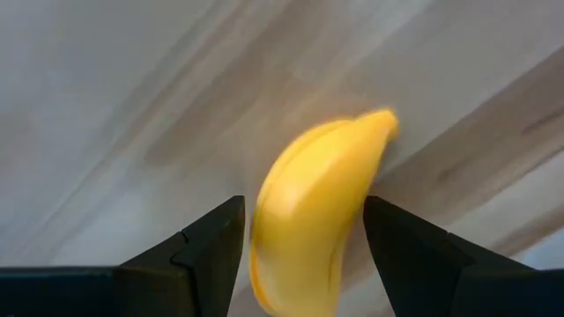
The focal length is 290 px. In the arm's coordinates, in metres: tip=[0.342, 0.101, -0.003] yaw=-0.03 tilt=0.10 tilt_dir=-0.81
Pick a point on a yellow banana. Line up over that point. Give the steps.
Yellow banana: pixel (318, 211)
Spot straight below the gripper: (310, 211)
Error right in the picture ~ 0.001 m
Error up in the picture ~ 0.007 m
Picture right, in the arm's axes = (cos(yaw), sin(yaw)) = (cos(-0.03), sin(-0.03)) = (1.000, -0.030)
Picture up, in the arm's axes = (-sin(yaw), cos(yaw)) = (0.030, 1.000)
Move = error right * picture right + error up * picture up = 0.001 * (1.000, -0.030) + 0.007 * (0.030, 1.000) = (0.001, 0.007) m
Goal = tip + move = (0.342, 0.101) + (0.001, 0.007) = (0.343, 0.108) m
Distance to move = sqrt(0.001**2 + 0.007**2) = 0.007 m
Lined up before the move (within 0.02 m)? 0.007 < 0.02, so yes
